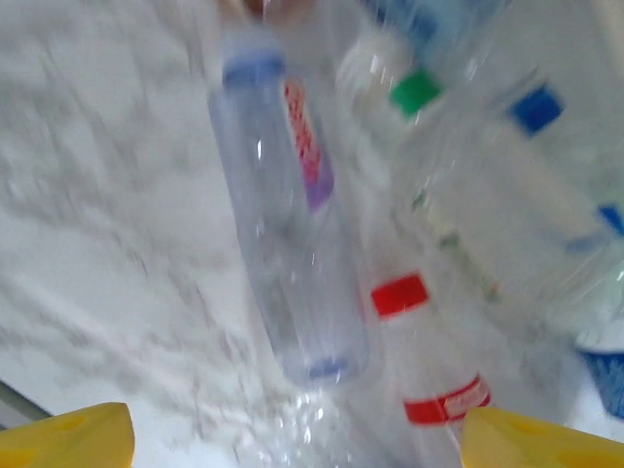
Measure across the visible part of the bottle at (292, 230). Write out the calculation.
Actual span ≈ 20.5 cm
Edge pixels: (241, 31), (331, 383)
Span in the image = √((331 − 241)² + (383 − 31)²) = 363 px
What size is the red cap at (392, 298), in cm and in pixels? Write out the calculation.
Actual span ≈ 2.9 cm
Edge pixels: (375, 306), (424, 286)
Span in the image = √((424 − 375)² + (306 − 286)²) = 53 px
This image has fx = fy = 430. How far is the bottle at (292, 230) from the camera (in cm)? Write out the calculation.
Distance = focal length × actual span / span in the image = 430 × 20.5 / 363 = 24.3 cm
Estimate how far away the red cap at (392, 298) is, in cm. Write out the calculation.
Distance = focal length × actual span / span in the image = 430 × 2.9 / 53 = 23.5 cm
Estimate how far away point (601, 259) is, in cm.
20.5
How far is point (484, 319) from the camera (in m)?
0.258
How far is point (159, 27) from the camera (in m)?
0.244
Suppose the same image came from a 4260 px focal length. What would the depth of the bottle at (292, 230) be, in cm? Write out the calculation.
Distance = focal length × actual span / span in the image = 4260 × 20.5 / 363 = 240.6 cm
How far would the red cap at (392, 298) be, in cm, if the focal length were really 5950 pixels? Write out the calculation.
Distance = focal length × actual span / span in the image = 5950 × 2.9 / 53 = 325.6 cm
